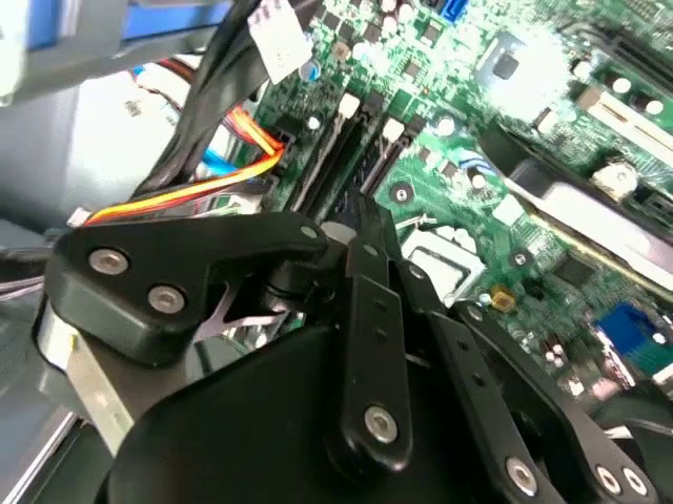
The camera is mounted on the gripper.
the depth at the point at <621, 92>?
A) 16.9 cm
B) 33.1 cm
A)
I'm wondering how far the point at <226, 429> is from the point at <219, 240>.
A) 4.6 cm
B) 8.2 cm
A)
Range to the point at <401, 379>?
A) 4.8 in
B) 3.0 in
B)
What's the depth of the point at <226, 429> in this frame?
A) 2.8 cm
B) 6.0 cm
B)
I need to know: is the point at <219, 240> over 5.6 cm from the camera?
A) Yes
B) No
A)
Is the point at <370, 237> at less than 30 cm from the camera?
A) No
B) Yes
B)
